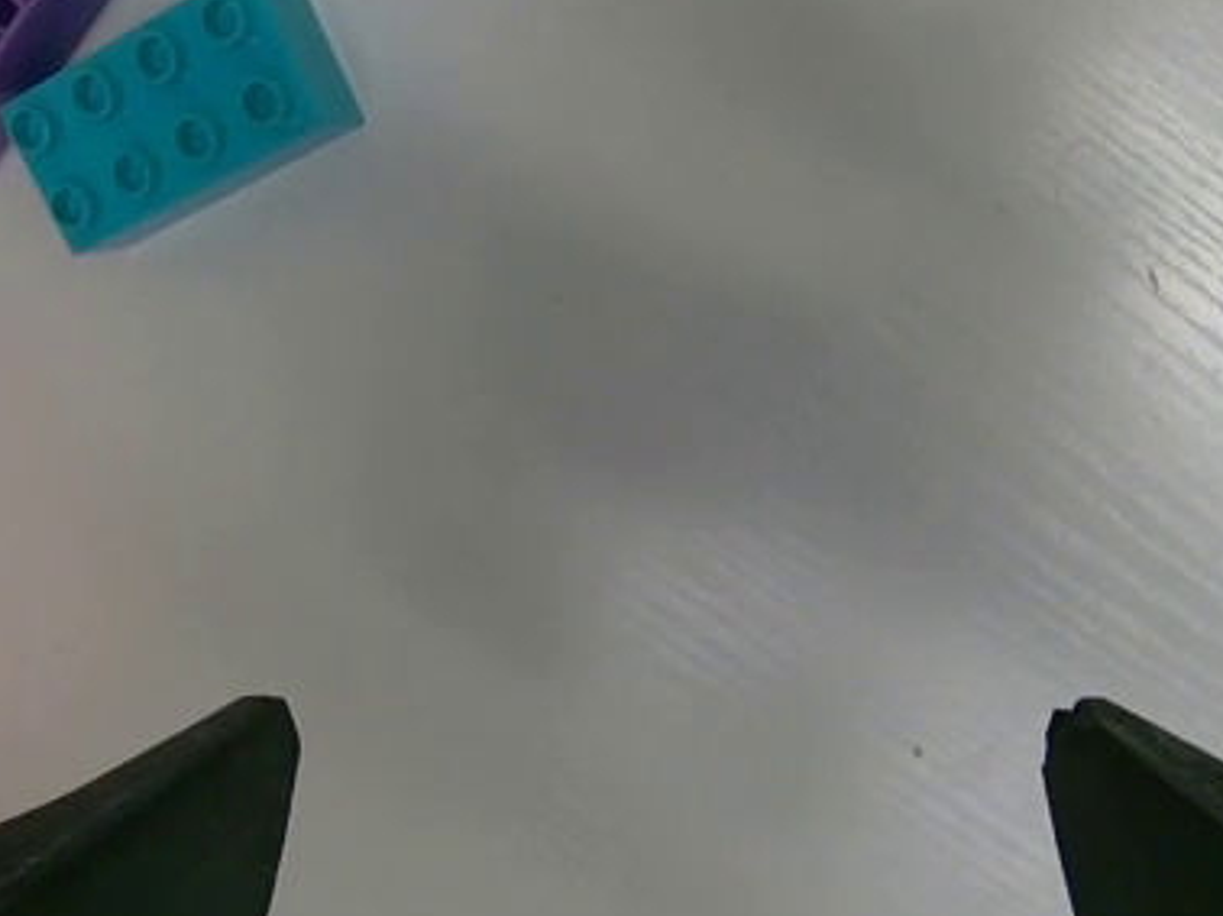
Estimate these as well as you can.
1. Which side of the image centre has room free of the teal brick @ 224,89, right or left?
right
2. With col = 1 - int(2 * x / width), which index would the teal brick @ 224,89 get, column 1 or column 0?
column 1
